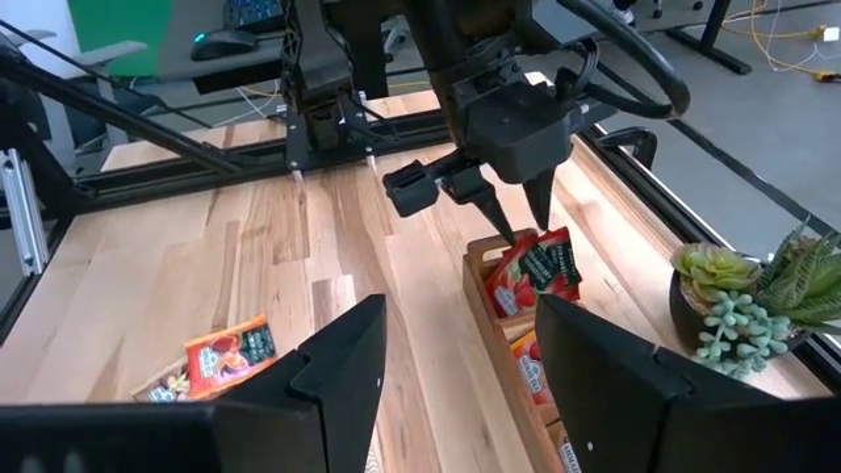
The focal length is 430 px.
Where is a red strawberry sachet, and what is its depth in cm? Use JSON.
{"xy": [535, 271], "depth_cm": 35.3}
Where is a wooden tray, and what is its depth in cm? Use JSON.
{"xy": [542, 431], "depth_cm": 28.7}
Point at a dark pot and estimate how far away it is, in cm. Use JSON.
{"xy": [687, 319], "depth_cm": 34.8}
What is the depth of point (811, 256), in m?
0.30
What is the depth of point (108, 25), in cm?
233.9
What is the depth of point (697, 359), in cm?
32.8
